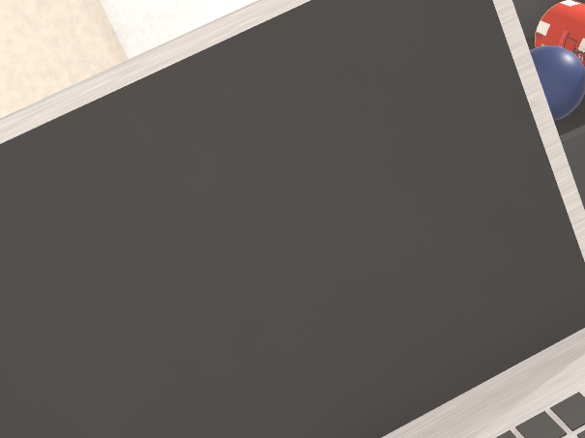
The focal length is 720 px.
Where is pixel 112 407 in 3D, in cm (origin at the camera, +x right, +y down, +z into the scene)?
(-7.9, 8.3, 31.4)

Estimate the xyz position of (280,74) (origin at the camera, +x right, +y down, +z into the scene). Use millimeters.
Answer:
(-5, -61, 309)

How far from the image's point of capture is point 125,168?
301mm

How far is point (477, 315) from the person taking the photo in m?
0.346

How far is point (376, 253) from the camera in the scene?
331 mm

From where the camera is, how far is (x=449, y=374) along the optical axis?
0.348m

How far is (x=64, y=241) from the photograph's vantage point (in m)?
0.300

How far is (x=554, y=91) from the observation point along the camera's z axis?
1.728 feet

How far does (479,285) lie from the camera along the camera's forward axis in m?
0.344

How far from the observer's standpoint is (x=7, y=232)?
0.294m

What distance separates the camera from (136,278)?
309 mm
